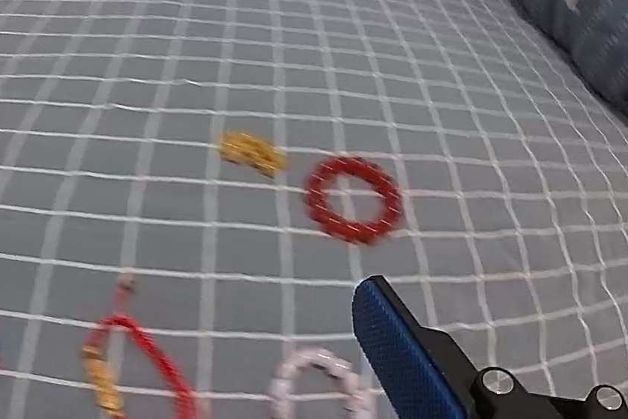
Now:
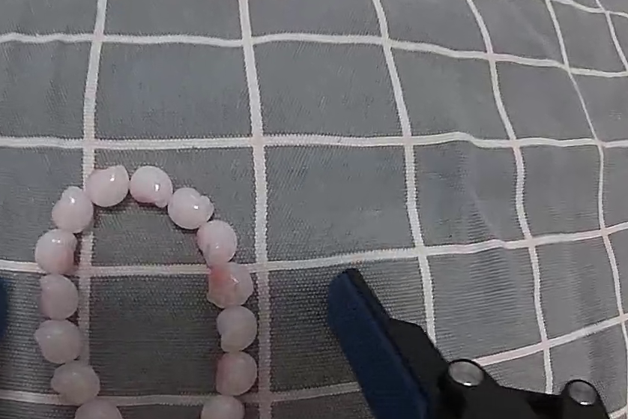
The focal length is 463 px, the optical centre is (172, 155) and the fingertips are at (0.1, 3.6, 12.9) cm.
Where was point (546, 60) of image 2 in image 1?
[515, 273]
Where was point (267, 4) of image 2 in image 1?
[367, 260]
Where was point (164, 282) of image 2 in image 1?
[327, 401]
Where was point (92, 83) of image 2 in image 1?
[287, 306]
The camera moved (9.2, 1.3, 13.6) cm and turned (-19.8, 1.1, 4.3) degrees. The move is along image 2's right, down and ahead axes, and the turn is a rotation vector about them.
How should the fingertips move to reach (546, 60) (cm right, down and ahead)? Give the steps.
Same point in image 1: (515, 273)
Lens distortion: too large to triangulate
Depth by eye ≈ 14.5 cm
Right of the camera ≈ 15.8 cm
Down from the camera ≈ -4.0 cm
Offset = (right, down, depth) - fingertips = (15.8, -4.0, 14.5) - (0.1, 3.6, 12.9) = (15.7, -7.6, 1.6) cm
If I closed now, would that point be between the fingertips? no
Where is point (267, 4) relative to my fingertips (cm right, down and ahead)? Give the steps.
Same point in image 1: (367, 260)
Lens distortion: too large to triangulate
Depth by eye ≈ 15.4 cm
Right of the camera ≈ 3.3 cm
Down from the camera ≈ -5.3 cm
Offset = (right, down, depth) - fingertips = (3.3, -5.3, 15.4) - (0.1, 3.6, 12.9) = (3.2, -8.9, 2.5) cm
If I closed now, would that point be between the fingertips? no
